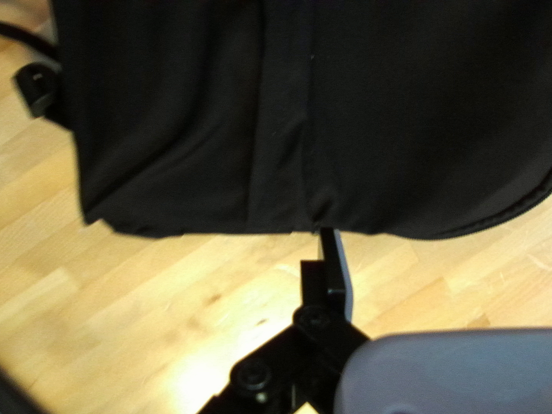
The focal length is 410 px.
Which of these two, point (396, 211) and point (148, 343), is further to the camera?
point (148, 343)

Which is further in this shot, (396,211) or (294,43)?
(396,211)

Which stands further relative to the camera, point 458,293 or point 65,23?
point 458,293

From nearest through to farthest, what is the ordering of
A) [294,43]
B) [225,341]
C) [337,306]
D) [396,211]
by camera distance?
[337,306]
[294,43]
[396,211]
[225,341]

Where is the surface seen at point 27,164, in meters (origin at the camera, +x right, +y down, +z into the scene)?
(-0.219, -0.038, 0.361)

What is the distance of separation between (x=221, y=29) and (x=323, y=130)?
0.101m

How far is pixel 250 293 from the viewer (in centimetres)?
40.7

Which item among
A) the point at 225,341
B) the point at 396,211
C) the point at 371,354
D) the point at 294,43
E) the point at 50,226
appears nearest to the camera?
the point at 371,354

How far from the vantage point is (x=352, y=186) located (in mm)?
319

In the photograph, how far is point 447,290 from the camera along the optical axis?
1.398 ft

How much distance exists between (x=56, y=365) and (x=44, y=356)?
0.050ft

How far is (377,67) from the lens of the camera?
0.304m

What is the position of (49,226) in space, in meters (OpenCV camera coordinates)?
(-0.209, 0.018, 0.375)

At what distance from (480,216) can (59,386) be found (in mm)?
433

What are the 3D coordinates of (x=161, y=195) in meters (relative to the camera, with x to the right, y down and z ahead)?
(-0.082, -0.008, 0.288)

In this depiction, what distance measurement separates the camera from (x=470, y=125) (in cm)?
31.4

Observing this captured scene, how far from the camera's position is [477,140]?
1.028 ft

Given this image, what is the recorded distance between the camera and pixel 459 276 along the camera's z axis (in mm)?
424

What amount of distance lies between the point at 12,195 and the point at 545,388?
41.2 cm

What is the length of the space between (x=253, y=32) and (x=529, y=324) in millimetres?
427

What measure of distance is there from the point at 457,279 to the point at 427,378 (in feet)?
1.295

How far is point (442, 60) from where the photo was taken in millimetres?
309

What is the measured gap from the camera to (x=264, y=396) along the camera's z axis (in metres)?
0.090
